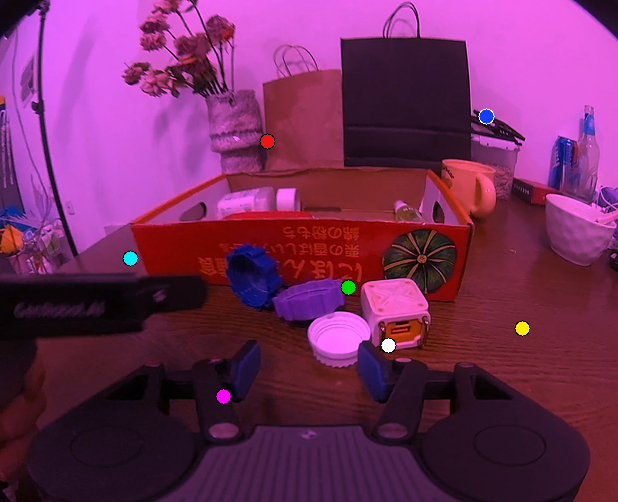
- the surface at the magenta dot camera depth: 7.1 cm
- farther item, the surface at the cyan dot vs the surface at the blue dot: The surface at the blue dot
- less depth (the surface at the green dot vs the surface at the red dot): The surface at the green dot
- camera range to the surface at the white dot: 18.6 cm
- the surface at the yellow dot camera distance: 18.7 cm
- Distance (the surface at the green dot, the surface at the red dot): 55.2 cm
